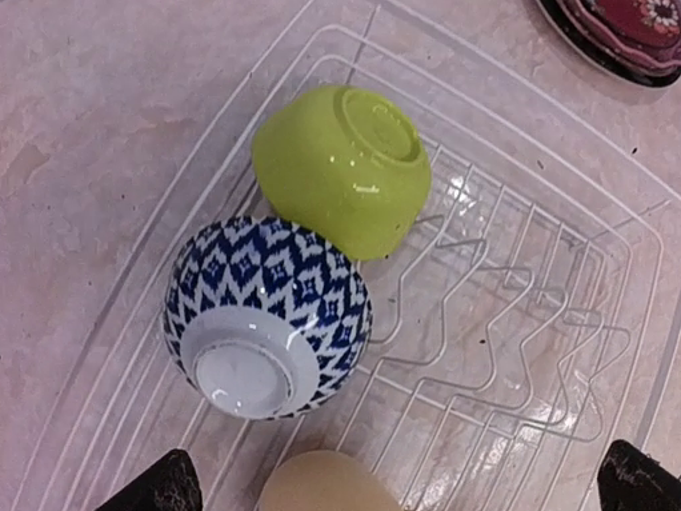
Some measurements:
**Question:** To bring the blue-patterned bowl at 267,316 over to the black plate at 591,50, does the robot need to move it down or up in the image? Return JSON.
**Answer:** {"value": "up"}

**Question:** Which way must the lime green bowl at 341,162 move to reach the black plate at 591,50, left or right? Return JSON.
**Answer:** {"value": "right"}

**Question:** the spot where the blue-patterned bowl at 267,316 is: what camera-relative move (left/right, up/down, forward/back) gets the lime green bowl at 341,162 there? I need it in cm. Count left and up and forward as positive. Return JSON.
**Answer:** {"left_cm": 2.9, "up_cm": -7.2, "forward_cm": -3.3}

